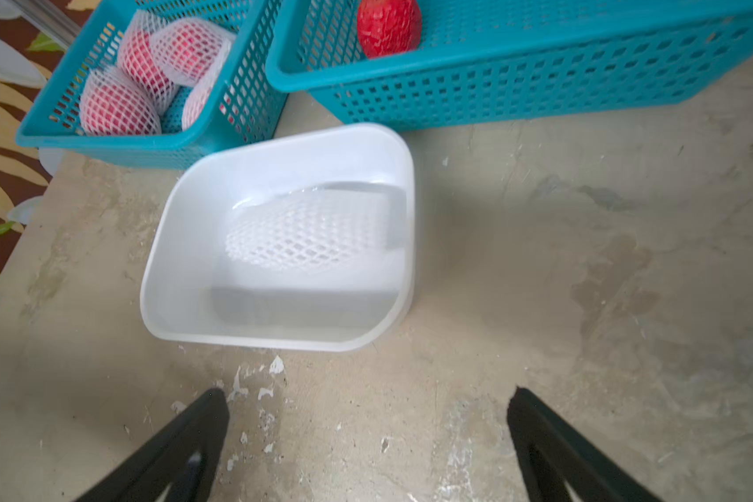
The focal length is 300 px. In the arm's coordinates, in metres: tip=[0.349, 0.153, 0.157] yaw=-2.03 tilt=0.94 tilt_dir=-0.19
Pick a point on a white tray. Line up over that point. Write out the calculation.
White tray: pixel (213, 299)
Where the gripper would land: (432, 394)
Offset right in the image ≈ -0.220 m
Offset up in the image ≈ 0.079 m
Image right, in the arm's axes = (cos(yaw), sin(yaw)) = (cos(-2.03), sin(-2.03)) = (-0.443, -0.896)
Image up, in the arm's axes = (-sin(yaw), cos(yaw)) = (0.896, -0.443)
Move = offset right × image right + offset up × image up = -0.220 × (-0.443, -0.896) + 0.079 × (0.896, -0.443) = (0.168, 0.162) m
New position = tip + move = (0.349, 0.153) + (0.168, 0.162) = (0.517, 0.315) m
Length of the move = √(0.168² + 0.162²) = 0.233 m
Lined up to begin with (within 0.02 m)? 0.233 ≥ 0.02, so no
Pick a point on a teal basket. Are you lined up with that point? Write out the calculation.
Teal basket: pixel (536, 44)
Where the gripper would land: (432, 394)
Offset right in the image ≈ 0.086 m
Offset up in the image ≈ 0.165 m
Image right, in the arm's axes = (cos(yaw), sin(yaw)) = (cos(-2.03), sin(-2.03)) = (-0.443, -0.896)
Image up, in the arm's axes = (-sin(yaw), cos(yaw)) = (0.896, -0.443)
Move = offset right × image right + offset up × image up = 0.086 × (-0.443, -0.896) + 0.165 × (0.896, -0.443) = (0.110, -0.150) m
New position = tip + move = (0.349, 0.153) + (0.110, -0.150) = (0.459, 0.003) m
Length of the move = √(0.110² + (-0.150)²) = 0.186 m
Lined up (within 0.02 m)? 0.186 ≥ 0.02, so no
